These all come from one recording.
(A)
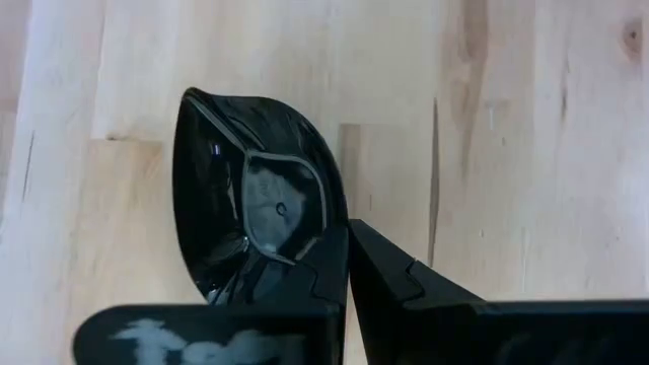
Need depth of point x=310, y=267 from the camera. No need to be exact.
7 cm
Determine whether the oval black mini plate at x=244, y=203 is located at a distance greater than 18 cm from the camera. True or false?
False
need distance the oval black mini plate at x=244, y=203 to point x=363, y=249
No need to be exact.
5 cm
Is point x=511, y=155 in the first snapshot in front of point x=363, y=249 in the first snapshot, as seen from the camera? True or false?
False
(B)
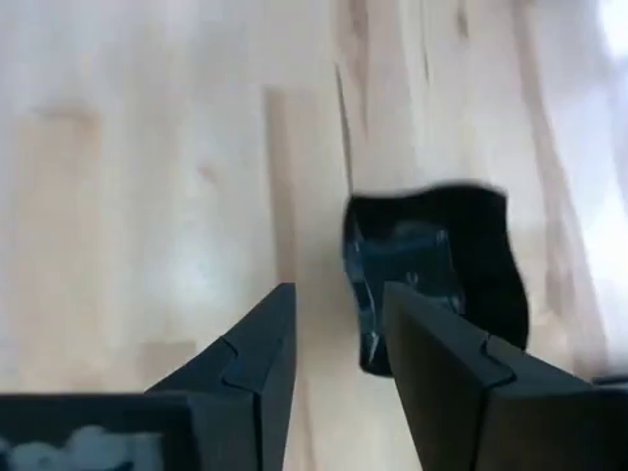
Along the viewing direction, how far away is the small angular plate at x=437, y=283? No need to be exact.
22 cm
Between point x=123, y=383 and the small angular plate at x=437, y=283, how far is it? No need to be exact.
17 cm
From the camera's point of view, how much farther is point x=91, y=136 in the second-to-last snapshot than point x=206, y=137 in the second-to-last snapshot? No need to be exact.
5 cm
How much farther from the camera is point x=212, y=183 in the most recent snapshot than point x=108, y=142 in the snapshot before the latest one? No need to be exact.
6 cm
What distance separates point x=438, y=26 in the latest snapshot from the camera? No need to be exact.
26 cm
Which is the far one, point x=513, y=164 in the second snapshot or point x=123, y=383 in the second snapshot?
Point x=513, y=164 in the second snapshot
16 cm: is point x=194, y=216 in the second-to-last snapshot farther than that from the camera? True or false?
False
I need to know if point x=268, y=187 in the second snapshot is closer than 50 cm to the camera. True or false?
True
